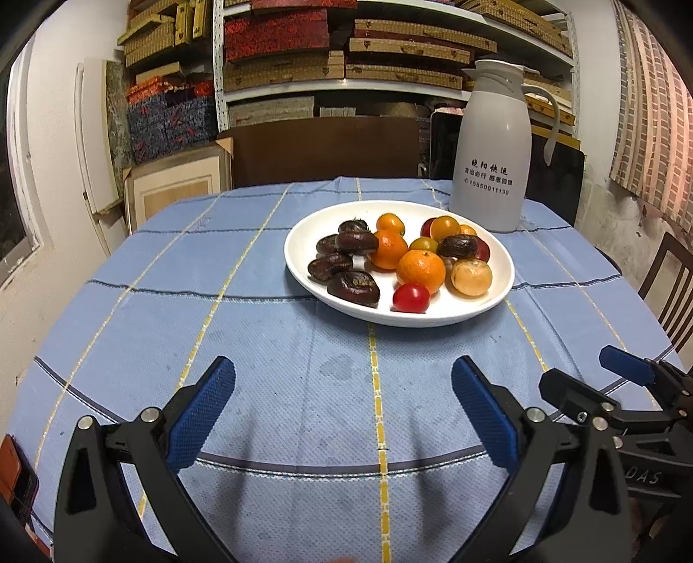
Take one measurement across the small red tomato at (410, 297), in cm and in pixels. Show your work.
Physical size: about 3.1 cm
Edge pixels: (393, 295), (429, 300)
Size in the image = sqrt((429 - 393)^2 + (300 - 295)^2) = 36 px
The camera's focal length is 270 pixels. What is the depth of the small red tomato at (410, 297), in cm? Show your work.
Distance = focal length * physical size / size in the image = 270 * 3.1 / 36 = 23.2 cm
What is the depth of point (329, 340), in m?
0.220
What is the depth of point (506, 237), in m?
0.381
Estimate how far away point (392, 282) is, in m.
0.272
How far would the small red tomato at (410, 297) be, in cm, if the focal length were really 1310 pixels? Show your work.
Distance = focal length * physical size / size in the image = 1310 * 3.1 / 36 = 112.8 cm
